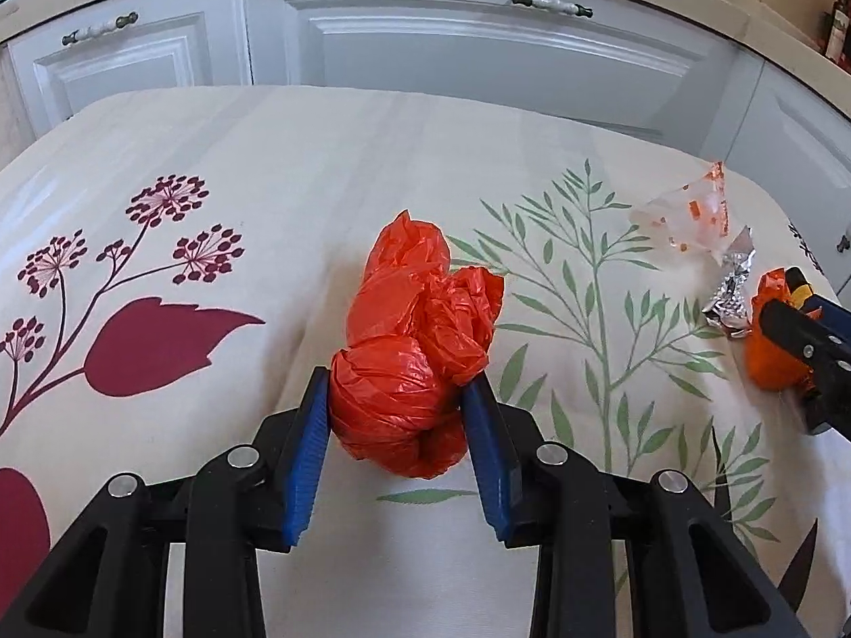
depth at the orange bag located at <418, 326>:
112 millimetres
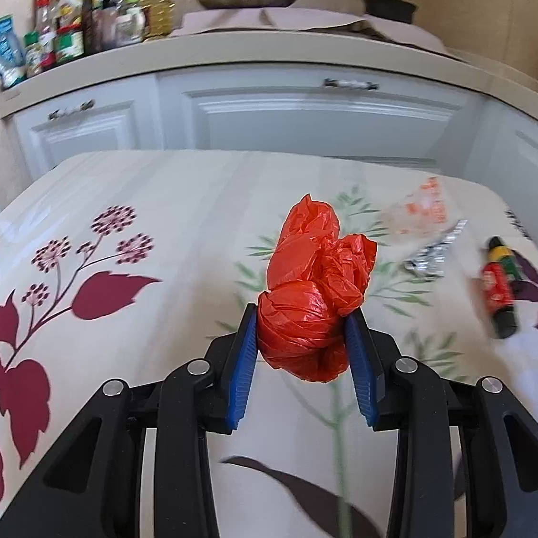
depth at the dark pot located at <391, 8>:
641 millimetres
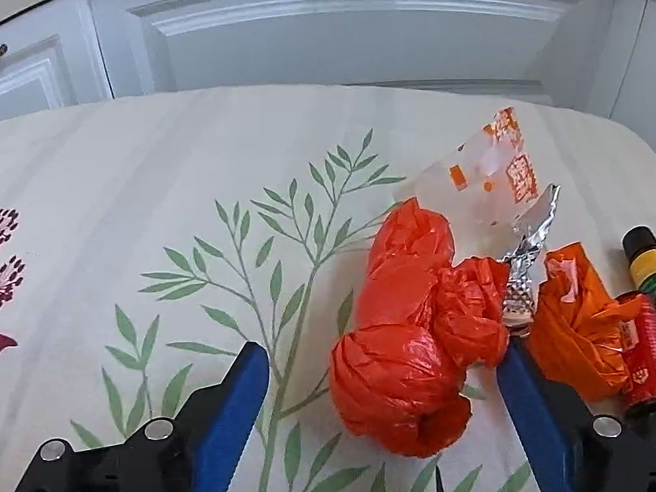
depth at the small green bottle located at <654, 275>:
161 millimetres
